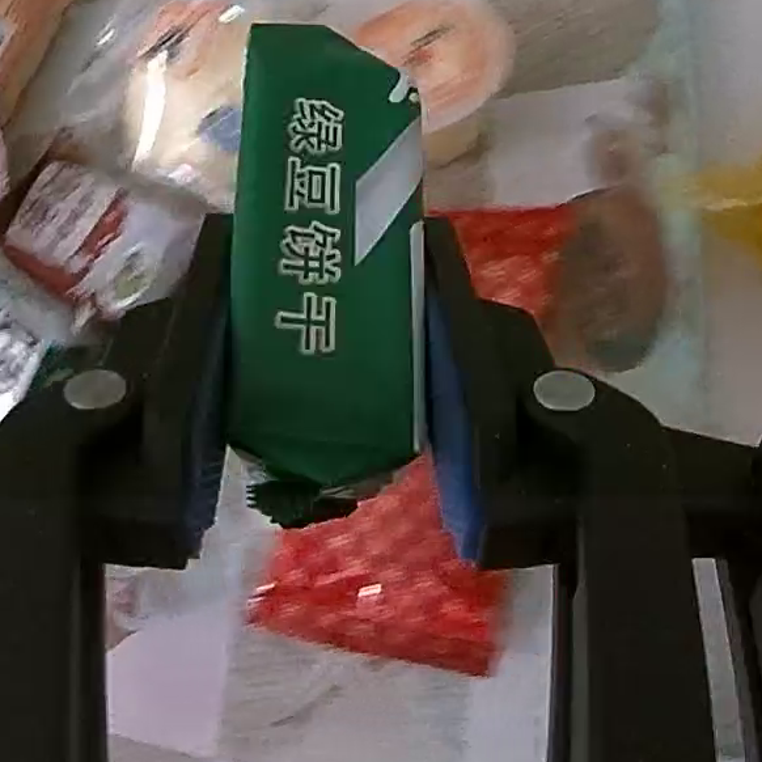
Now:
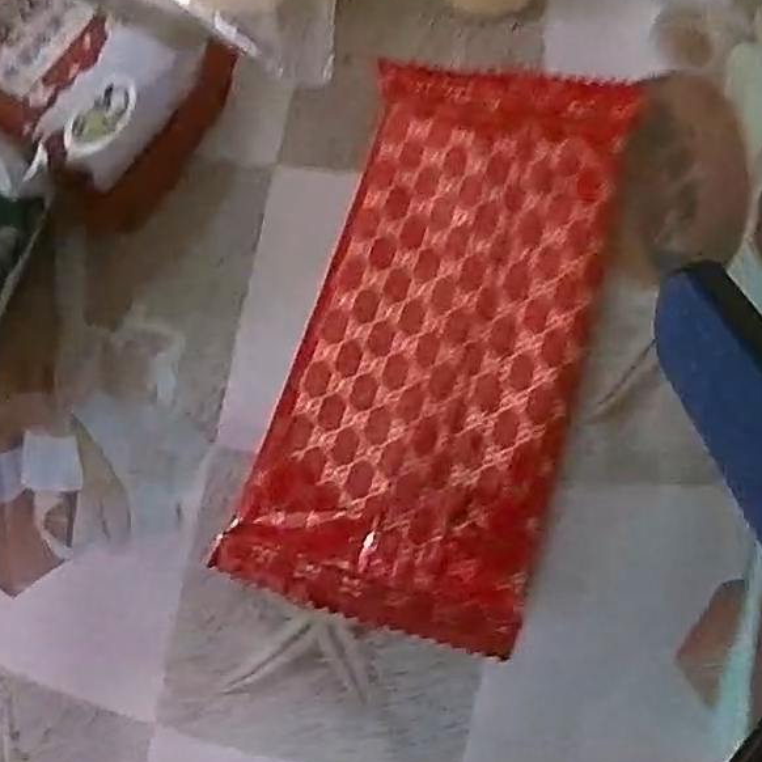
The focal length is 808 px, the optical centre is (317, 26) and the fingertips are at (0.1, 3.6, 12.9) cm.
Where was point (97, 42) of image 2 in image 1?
[121, 216]
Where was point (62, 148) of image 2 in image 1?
[101, 304]
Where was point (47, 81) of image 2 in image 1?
[83, 250]
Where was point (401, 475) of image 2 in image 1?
[394, 537]
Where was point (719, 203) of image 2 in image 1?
[647, 295]
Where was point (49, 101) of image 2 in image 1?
[86, 267]
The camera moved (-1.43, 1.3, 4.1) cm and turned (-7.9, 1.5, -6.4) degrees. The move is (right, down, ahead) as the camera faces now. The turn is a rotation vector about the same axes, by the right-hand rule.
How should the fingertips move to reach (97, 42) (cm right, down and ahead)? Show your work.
In image 1: (121, 216)
Lens distortion: too large to triangulate
Depth by eye: about 18.7 cm
Right of the camera = (x - centre x) * depth / focal length = (97 - 317) * 18.7 / 808 = -5.1 cm
Down from the camera = (y - centre y) * depth / focal length = (42 - 26) * 18.7 / 808 = 0.4 cm
Offset = (right, down, depth) - fingertips = (-5.1, 0.4, 18.7) - (0.1, 3.6, 12.9) = (-5.2, -3.2, 5.8) cm
Between the fingers? no
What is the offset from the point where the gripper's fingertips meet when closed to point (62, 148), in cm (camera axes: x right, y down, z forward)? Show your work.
In image 1: (101, 304)
Lens distortion: too large to triangulate
Depth by eye: about 16.9 cm
Right of the camera: about -5.6 cm
Down from the camera: about 2.7 cm
Offset = (right, down, depth) - fingertips = (-5.6, 2.7, 16.9) - (0.1, 3.6, 12.9) = (-5.7, -0.9, 4.0) cm
Between the fingers? no
